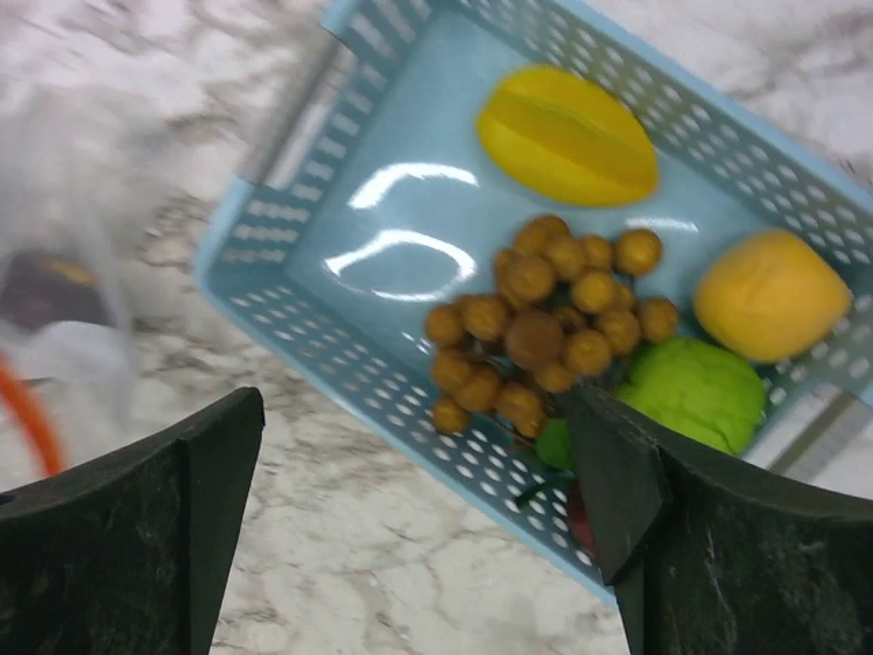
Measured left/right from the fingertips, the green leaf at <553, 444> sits 6.7 cm to the right.
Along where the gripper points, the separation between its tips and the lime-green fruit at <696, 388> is 5.8 cm.
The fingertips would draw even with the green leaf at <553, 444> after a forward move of 5.1 cm.
